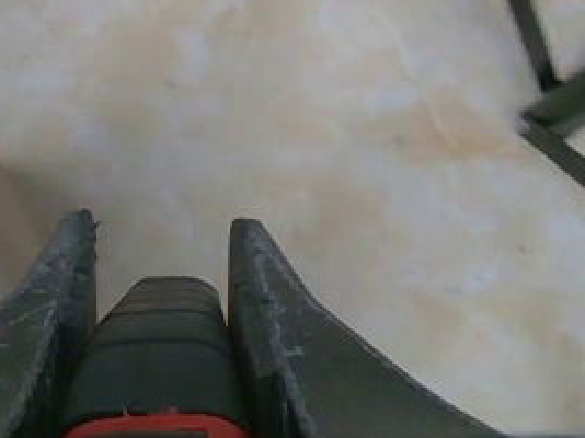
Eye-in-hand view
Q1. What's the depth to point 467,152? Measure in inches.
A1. 16.4 inches

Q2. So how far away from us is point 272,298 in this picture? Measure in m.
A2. 0.107 metres

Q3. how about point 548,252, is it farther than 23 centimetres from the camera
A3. Yes

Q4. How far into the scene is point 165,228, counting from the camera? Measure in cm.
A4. 39.5 centimetres

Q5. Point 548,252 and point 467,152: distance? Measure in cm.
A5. 5.4 centimetres

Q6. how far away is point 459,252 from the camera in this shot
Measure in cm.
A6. 41.1 centimetres

